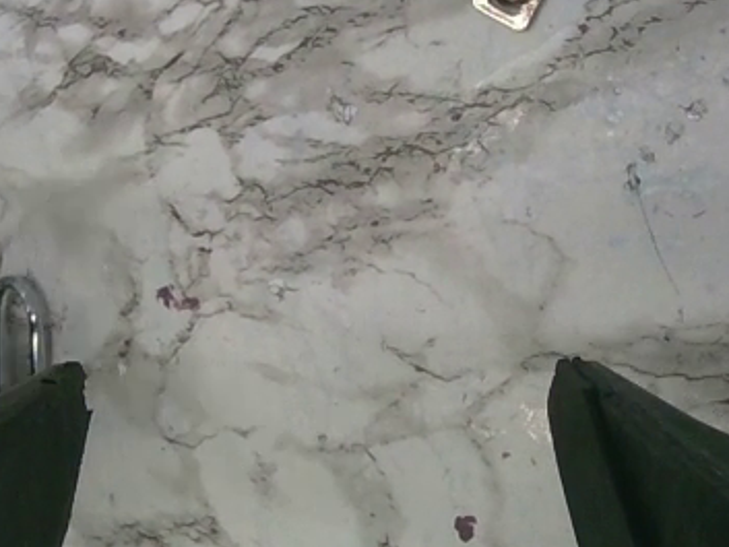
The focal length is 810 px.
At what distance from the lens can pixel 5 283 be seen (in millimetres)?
396

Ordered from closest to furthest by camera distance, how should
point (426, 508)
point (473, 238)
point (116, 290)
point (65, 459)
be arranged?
point (65, 459)
point (473, 238)
point (426, 508)
point (116, 290)

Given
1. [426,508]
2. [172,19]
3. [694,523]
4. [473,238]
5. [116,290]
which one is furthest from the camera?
[116,290]

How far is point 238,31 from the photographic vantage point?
0.292 meters

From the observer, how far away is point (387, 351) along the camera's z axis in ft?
0.886

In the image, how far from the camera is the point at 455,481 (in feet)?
0.855

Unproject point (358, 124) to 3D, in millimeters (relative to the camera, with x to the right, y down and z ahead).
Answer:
(-2, -49, 266)

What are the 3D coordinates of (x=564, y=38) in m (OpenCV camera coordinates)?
(0.055, -0.065, 0.223)

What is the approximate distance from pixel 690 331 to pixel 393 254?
0.310ft

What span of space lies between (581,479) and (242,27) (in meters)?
0.215

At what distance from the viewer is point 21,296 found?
39.0 cm

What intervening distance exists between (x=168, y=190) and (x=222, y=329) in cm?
6.0

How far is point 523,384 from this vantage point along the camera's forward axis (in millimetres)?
243

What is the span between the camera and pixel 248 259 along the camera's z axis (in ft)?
0.991

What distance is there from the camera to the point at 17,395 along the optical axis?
0.124 metres

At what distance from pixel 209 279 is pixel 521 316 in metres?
0.131

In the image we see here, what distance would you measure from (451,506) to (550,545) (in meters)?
0.034

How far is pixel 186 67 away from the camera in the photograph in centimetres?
30.9

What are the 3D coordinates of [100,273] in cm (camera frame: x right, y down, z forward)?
(-11.6, 0.0, 35.4)

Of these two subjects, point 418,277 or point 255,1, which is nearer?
point 418,277

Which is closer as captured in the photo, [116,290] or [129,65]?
[129,65]

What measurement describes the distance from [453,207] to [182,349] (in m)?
0.139

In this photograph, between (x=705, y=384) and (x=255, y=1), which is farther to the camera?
(x=255, y=1)
